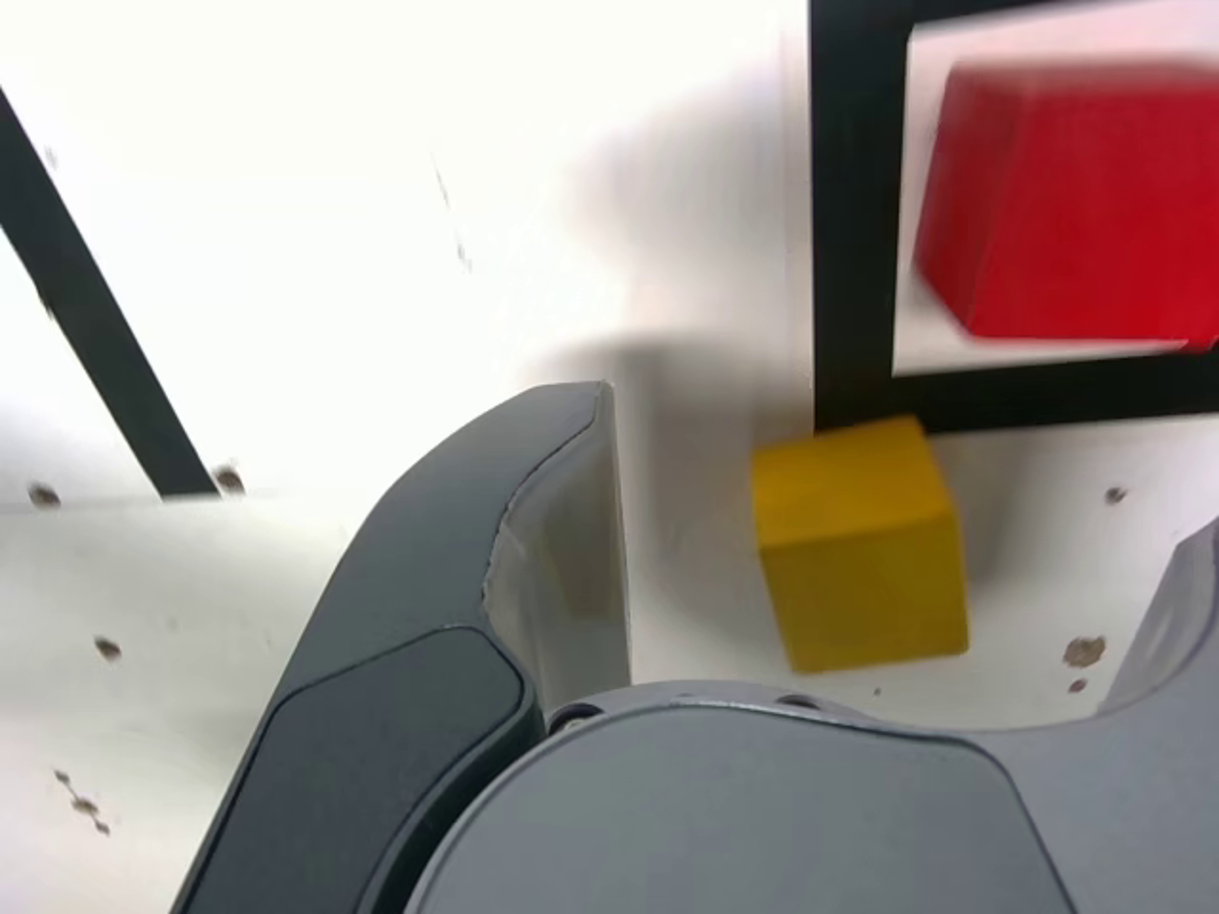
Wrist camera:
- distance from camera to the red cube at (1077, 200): 4.5 inches
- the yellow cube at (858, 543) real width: 1.6 inches
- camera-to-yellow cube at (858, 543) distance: 6.0 inches
